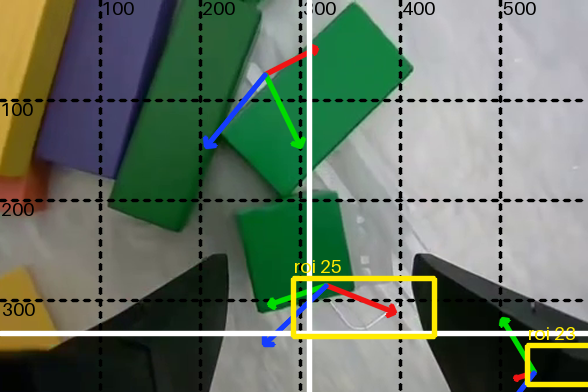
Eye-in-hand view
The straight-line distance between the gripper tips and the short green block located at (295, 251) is 0.013 metres.
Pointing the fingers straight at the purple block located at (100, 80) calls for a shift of 0.069 metres to the left and 0.052 metres up.
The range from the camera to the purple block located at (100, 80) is 0.121 metres.
